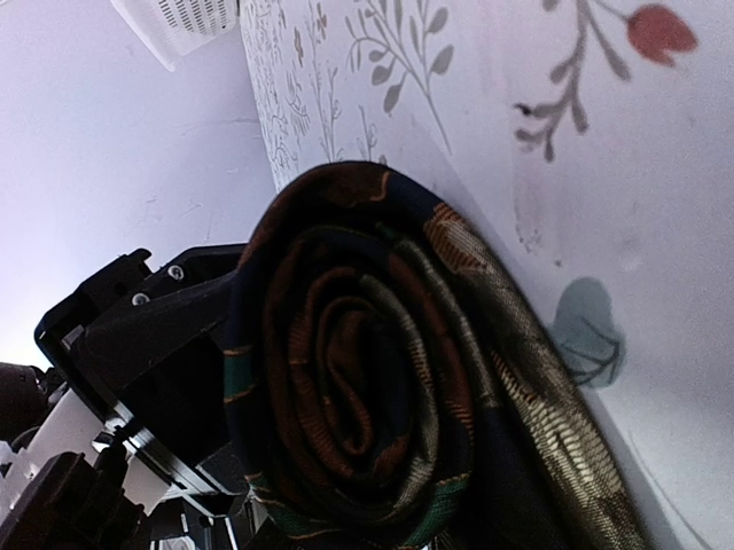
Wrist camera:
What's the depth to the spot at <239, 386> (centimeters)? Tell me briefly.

The camera sees the spot at <239, 386> at a depth of 6.4 cm.

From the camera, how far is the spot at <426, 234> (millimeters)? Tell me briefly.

The spot at <426, 234> appears at a camera distance of 65 mm.

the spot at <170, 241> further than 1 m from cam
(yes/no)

No.

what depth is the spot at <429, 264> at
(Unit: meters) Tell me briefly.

The range from the camera to the spot at <429, 264> is 0.065 m.

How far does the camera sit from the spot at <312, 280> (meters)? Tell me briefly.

Seen from the camera, the spot at <312, 280> lies at a depth of 0.074 m.

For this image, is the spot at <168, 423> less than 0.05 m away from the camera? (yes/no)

No.

